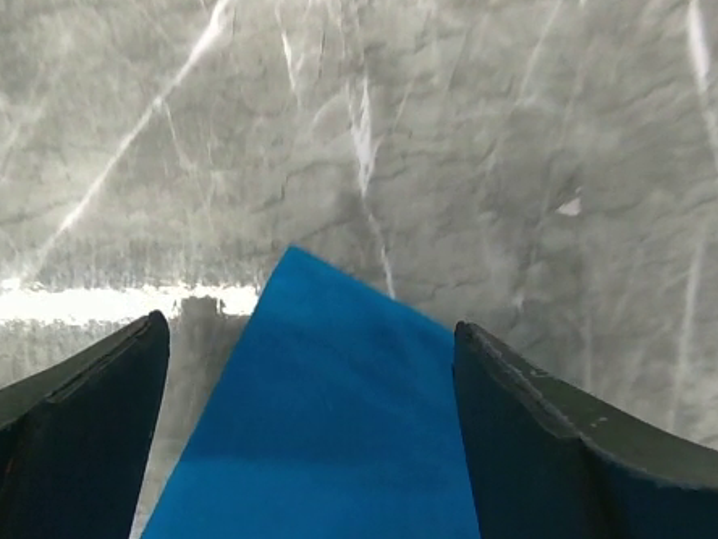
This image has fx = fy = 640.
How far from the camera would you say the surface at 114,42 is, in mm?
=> Approx. 169 mm.
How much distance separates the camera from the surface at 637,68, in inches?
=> Approx. 7 in.
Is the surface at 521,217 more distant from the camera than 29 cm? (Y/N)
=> N.
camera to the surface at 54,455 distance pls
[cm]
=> Approx. 9 cm.
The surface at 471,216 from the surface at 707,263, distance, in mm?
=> Approx. 68 mm.
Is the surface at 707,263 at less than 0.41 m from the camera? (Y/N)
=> Y.
